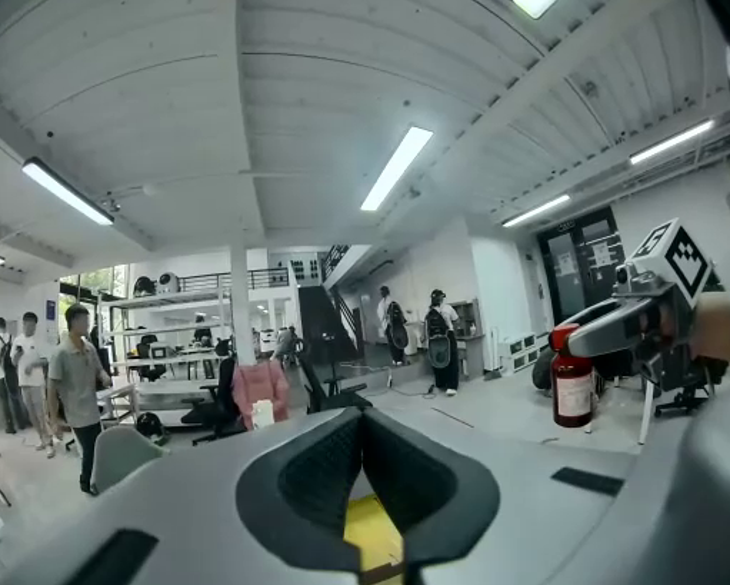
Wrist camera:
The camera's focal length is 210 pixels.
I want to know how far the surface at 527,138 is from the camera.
5.7 feet
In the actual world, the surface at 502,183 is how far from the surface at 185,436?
17.7 feet
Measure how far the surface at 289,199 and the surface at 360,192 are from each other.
3.0 feet
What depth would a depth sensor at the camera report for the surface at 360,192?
8.8 feet
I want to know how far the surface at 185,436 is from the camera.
6.1 feet
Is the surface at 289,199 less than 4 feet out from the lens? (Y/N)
N
